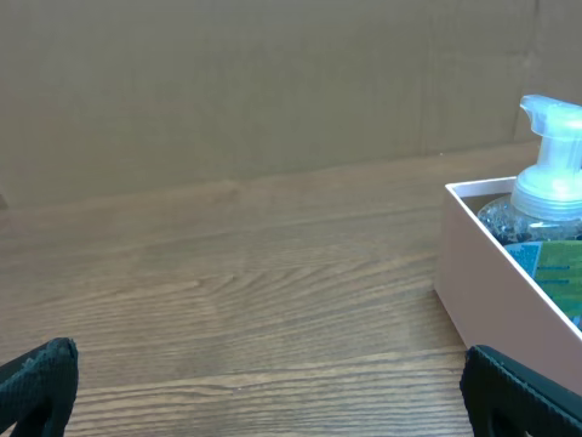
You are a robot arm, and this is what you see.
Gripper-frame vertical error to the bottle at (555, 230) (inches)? 1.3 in down
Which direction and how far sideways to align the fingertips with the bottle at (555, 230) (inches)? 6.6 in to the right
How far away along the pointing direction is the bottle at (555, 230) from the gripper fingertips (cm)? approximately 13.3 cm
